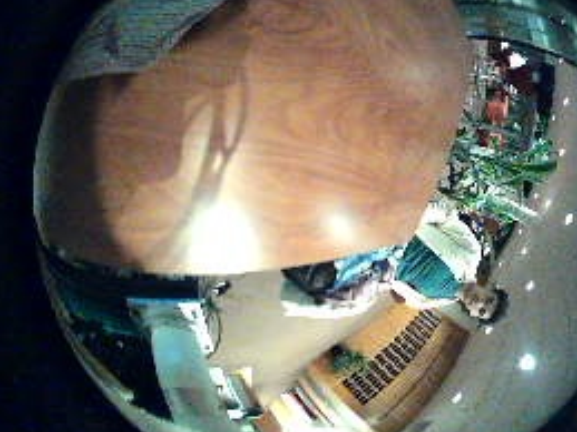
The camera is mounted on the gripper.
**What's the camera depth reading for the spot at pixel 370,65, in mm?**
About 112mm

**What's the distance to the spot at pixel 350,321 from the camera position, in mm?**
About 3127mm

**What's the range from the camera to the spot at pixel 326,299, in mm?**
About 543mm

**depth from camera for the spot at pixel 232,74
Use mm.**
About 91mm

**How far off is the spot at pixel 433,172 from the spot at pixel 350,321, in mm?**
About 3847mm

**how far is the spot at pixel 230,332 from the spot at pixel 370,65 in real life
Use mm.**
About 2156mm

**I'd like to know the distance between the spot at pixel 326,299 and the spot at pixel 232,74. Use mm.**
About 615mm

